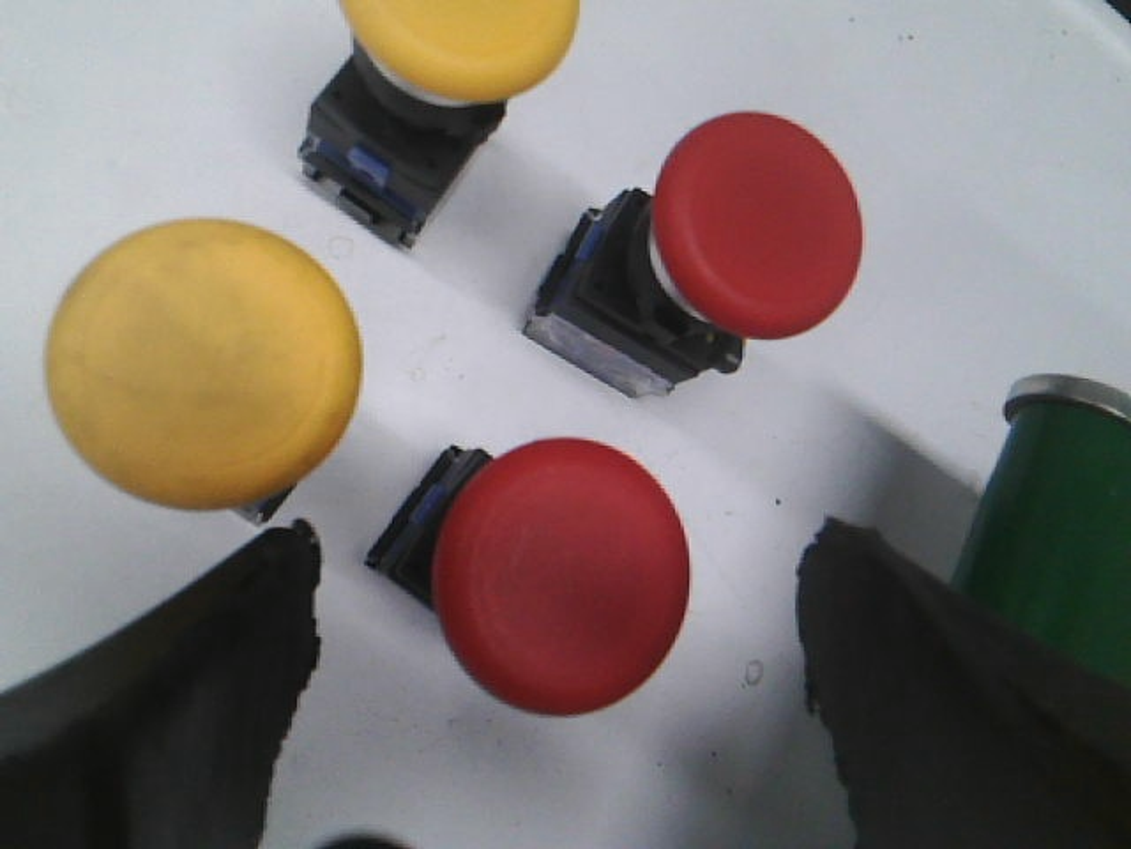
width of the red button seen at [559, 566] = 3.7 cm
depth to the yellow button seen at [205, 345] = 11.2 cm
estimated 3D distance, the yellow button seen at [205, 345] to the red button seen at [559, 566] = 5.6 cm
